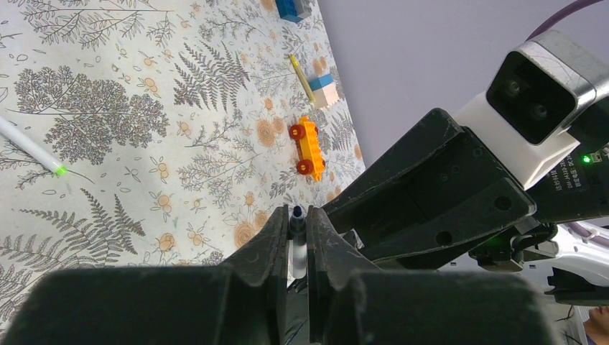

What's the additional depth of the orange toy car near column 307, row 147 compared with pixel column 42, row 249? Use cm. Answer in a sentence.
Taking pixel column 42, row 249 as the reference, the orange toy car near column 307, row 147 is farther away by 31.7 cm.
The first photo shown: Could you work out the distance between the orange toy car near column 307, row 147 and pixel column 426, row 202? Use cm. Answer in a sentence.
distance from the orange toy car near column 307, row 147 to pixel column 426, row 202 is roughly 38.2 cm
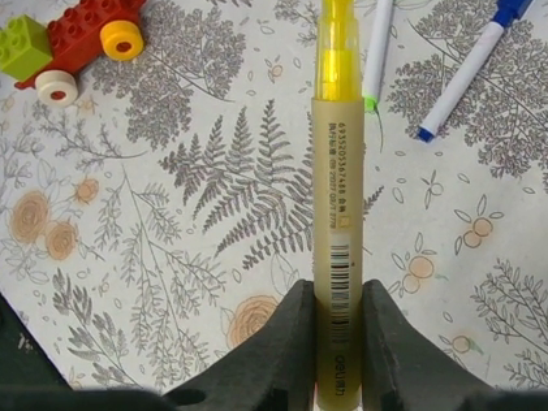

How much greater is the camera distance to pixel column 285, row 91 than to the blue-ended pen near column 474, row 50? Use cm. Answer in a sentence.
The extra depth of pixel column 285, row 91 over the blue-ended pen near column 474, row 50 is 6.4 cm.
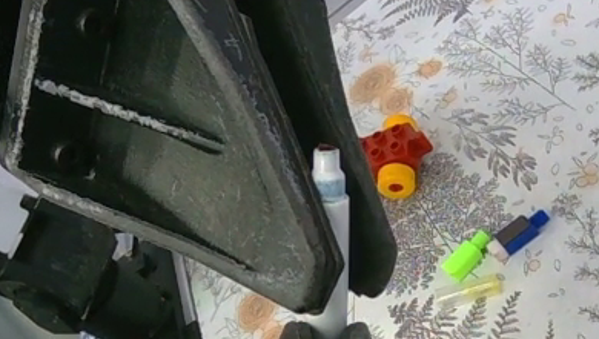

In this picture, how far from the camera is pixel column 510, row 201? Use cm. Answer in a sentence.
Looking through the camera, pixel column 510, row 201 is about 42.9 cm away.
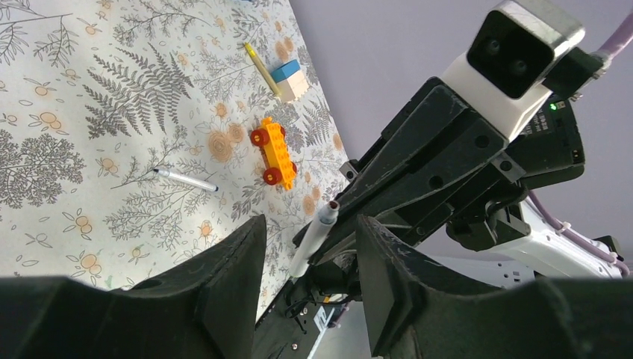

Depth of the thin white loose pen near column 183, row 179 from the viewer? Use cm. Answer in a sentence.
Seen from the camera, the thin white loose pen near column 183, row 179 lies at a depth of 38.1 cm.
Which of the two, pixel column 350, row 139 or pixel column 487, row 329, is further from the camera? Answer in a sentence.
Measured from the camera, the farther of pixel column 350, row 139 and pixel column 487, row 329 is pixel column 350, row 139.
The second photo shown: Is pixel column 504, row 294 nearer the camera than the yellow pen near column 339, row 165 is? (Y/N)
N
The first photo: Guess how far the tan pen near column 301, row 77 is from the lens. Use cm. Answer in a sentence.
In camera coordinates, the tan pen near column 301, row 77 has a depth of 62.2 cm.
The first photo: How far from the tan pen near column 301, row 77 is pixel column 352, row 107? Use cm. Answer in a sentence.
The distance separating pixel column 352, row 107 and the tan pen near column 301, row 77 is roughly 24.7 cm.
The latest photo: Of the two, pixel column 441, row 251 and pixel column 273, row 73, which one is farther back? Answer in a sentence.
Measured from the camera, the farther of pixel column 441, row 251 and pixel column 273, row 73 is pixel column 441, row 251.
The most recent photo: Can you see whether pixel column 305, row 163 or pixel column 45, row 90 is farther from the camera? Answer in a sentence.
Seen from the camera, of pixel column 305, row 163 and pixel column 45, row 90 the further one is pixel column 305, row 163.
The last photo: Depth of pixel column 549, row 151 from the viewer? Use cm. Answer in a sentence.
The distance between the camera and pixel column 549, row 151 comes out to 23.0 cm.
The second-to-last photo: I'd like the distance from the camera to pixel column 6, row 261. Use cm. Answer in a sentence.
The distance between the camera and pixel column 6, row 261 comes out to 45.3 cm.
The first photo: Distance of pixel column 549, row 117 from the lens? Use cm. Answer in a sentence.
Pixel column 549, row 117 lies at roughly 14.9 cm from the camera.
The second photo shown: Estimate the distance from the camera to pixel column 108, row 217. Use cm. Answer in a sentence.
The z-distance from the camera to pixel column 108, row 217 is 39.5 cm.
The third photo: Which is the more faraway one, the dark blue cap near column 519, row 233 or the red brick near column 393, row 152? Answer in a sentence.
Between the red brick near column 393, row 152 and the dark blue cap near column 519, row 233, the one that lies farther from the camera is the red brick.
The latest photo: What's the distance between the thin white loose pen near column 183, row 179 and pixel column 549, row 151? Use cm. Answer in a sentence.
The thin white loose pen near column 183, row 179 and pixel column 549, row 151 sit about 36.1 cm from each other.
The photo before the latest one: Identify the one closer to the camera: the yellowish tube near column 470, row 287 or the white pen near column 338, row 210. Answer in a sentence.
Between the yellowish tube near column 470, row 287 and the white pen near column 338, row 210, the one more in the foreground is the white pen.
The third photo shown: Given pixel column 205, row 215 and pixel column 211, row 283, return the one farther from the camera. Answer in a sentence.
Comparing pixel column 211, row 283 and pixel column 205, row 215, the more distant object is pixel column 211, row 283.
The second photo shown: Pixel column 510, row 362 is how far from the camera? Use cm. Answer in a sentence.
Along the camera's viewing axis, pixel column 510, row 362 is 24.8 cm out.
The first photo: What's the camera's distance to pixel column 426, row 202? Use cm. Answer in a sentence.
Pixel column 426, row 202 is at a depth of 18.5 cm.
